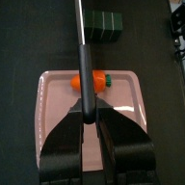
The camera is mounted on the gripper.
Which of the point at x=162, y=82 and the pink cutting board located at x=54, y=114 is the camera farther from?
It's the point at x=162, y=82.
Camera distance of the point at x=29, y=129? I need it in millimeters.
Close to 280 millimetres.
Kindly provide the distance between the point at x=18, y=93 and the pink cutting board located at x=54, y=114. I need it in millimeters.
About 76 millimetres.
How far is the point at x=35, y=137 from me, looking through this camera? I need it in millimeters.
The point at x=35, y=137 sits about 278 millimetres away.
